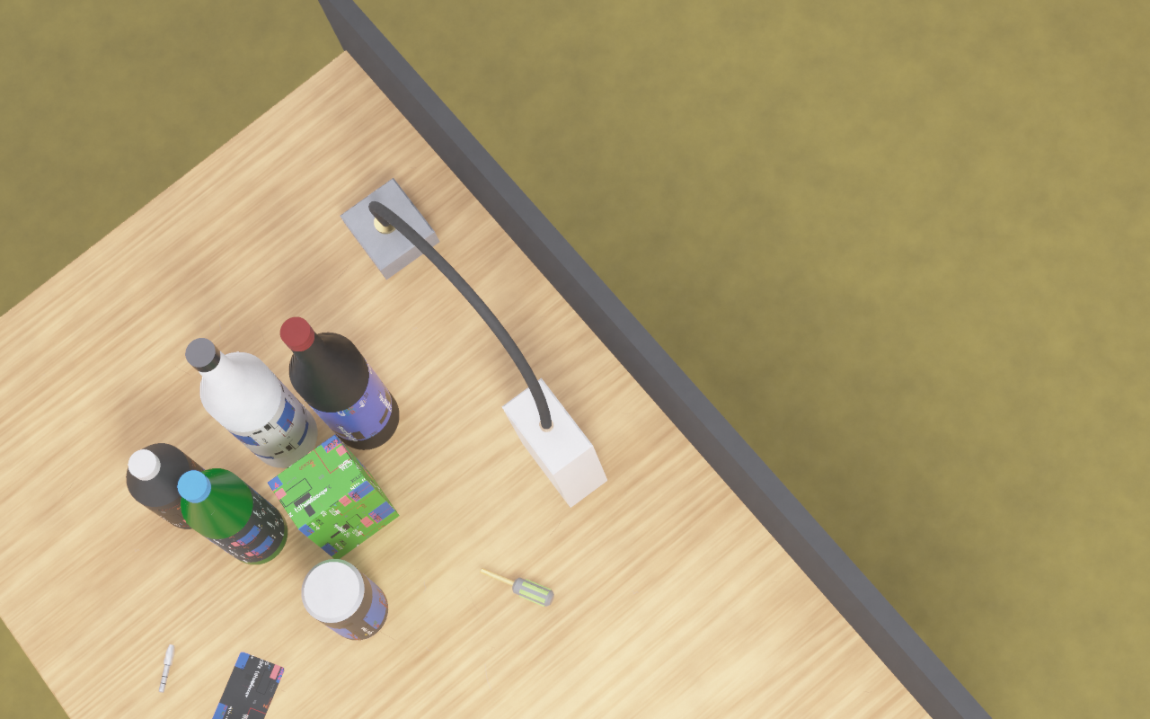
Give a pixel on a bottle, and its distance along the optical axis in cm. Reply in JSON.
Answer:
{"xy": [340, 386], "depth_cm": 183.0}

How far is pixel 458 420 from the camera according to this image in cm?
201.4

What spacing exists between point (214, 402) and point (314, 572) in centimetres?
20.2

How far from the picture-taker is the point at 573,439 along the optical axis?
183.5cm

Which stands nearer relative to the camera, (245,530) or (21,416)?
(245,530)

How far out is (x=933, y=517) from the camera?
2.724 metres

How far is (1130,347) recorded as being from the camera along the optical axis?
108.98 inches

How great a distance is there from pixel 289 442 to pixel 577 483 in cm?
31.8

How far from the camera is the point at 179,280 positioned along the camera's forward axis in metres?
2.108

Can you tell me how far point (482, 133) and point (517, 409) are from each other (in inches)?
48.81

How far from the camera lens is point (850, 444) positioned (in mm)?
2774

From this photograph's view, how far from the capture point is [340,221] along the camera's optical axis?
82.92 inches

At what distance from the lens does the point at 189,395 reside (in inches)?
81.19

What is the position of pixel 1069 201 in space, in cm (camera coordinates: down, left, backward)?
(-24.9, -78.1, -285.2)

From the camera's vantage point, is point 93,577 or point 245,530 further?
point 93,577

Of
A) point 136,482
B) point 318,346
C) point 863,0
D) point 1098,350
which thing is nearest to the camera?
point 318,346

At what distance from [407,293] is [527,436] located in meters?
0.309

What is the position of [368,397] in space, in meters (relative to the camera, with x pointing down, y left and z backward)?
(0.040, 0.216, -1.895)
